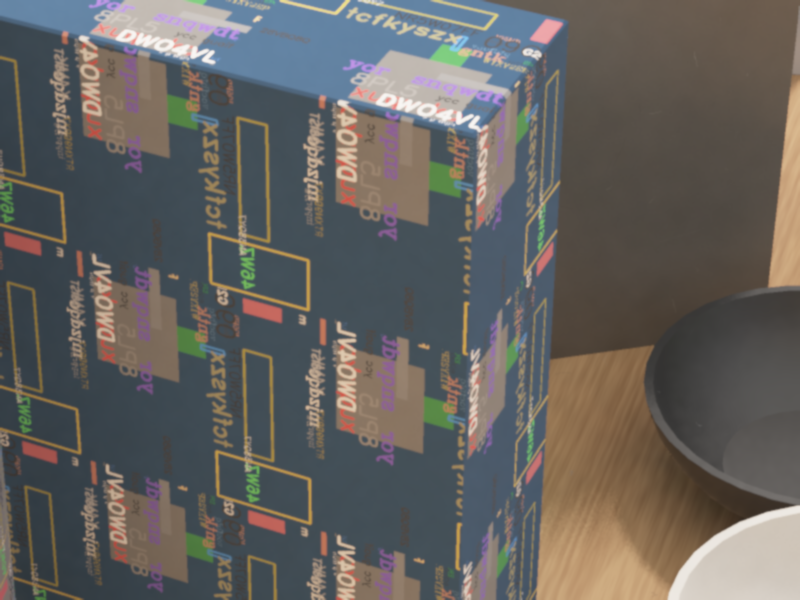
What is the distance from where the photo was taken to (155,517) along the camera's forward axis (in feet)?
2.552

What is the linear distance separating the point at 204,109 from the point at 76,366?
0.104 meters

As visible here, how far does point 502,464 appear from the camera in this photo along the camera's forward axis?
75.1 centimetres

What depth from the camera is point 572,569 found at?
0.863 metres

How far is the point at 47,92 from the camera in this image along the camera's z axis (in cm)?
70.8

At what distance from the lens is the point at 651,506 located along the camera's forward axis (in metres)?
0.889

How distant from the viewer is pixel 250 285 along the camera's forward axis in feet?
2.346

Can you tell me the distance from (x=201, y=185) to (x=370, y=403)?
7.3 centimetres

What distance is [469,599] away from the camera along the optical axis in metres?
0.754

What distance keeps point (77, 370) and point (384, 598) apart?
0.105 m

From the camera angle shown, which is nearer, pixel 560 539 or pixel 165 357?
pixel 165 357

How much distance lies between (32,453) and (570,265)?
0.225 metres

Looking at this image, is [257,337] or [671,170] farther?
[671,170]

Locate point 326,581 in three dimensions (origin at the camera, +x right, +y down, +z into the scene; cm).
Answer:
(-2.0, 7.8, 76.3)

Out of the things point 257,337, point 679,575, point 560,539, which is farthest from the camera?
point 560,539

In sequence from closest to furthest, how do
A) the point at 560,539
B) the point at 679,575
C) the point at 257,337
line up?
the point at 257,337, the point at 679,575, the point at 560,539

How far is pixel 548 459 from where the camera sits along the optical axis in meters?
0.908

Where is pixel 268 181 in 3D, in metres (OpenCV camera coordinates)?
(-0.033, -0.030, 0.693)

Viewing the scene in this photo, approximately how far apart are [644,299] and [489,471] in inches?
8.65

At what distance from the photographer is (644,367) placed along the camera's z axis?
94.9 cm

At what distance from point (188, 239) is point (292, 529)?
0.093 metres

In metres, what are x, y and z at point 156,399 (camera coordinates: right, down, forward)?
(-0.067, 0.027, 0.752)

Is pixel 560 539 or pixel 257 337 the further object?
pixel 560 539
